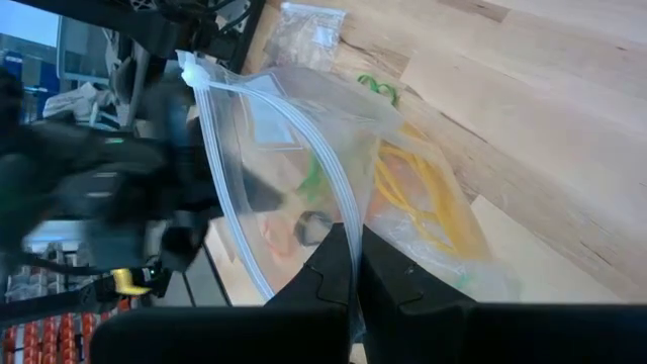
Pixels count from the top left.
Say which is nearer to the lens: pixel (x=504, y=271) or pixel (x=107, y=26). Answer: It's pixel (x=504, y=271).
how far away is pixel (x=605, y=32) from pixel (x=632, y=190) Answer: roughly 10.4 cm
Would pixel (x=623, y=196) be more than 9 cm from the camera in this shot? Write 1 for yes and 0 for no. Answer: 1
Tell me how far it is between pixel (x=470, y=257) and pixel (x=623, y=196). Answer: About 10.6 cm, straight-line.
